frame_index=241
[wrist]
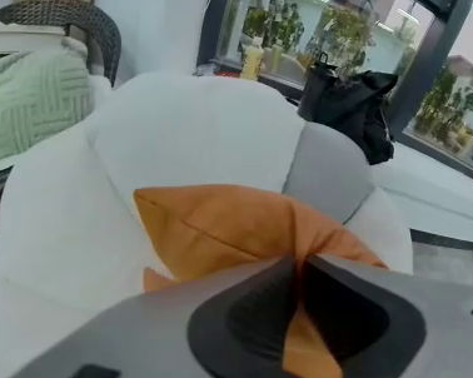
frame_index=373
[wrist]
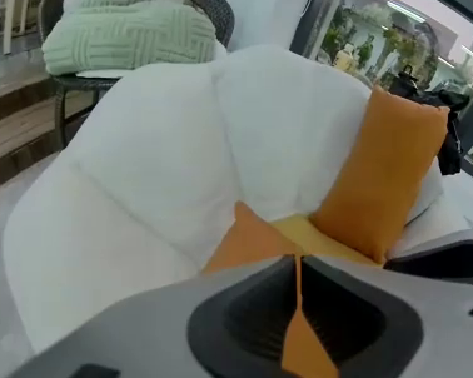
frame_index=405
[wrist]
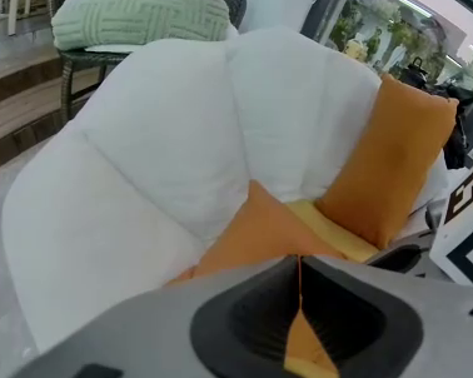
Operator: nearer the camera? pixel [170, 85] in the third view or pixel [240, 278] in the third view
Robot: Pixel [240, 278] in the third view.
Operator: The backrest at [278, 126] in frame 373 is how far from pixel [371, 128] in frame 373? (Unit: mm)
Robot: 188 mm.
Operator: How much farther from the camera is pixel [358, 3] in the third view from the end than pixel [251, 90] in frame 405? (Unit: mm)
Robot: 113 mm.
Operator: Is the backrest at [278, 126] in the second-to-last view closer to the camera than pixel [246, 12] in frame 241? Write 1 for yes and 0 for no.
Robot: 1
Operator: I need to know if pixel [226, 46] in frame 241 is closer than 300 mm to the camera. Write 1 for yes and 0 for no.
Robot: 0
